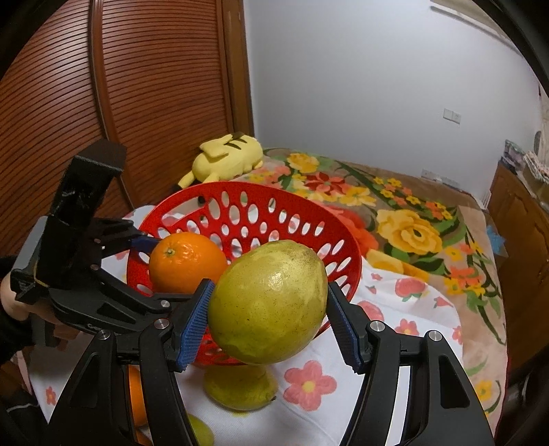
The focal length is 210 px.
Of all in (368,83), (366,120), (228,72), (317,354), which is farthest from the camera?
(366,120)

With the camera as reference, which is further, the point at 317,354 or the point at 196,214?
the point at 196,214

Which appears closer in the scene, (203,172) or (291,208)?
(291,208)

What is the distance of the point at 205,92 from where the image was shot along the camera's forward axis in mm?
886

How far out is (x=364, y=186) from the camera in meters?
0.98

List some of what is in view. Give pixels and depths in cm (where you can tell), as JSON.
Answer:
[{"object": "bed", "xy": [412, 220], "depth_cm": 76.3}, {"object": "white flowered cloth", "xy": [405, 309]}, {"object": "yellow-green citrus", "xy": [268, 304], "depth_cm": 8.2}]

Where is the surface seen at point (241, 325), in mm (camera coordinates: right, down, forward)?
(-12, 41, 81)

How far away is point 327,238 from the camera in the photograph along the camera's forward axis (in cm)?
23.5

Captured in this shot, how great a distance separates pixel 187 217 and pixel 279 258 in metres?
0.22

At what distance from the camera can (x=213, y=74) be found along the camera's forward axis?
880 millimetres

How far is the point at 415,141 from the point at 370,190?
3.368 ft

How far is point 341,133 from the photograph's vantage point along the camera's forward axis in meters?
1.73

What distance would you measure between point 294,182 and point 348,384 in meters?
0.97

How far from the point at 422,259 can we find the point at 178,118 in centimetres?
116.4

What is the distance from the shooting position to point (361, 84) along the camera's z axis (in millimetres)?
1344

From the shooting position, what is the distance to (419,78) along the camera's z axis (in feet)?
3.37

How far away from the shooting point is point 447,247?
2.029 ft

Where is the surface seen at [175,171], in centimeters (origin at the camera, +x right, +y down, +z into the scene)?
(-44.9, -26.5, 91.8)
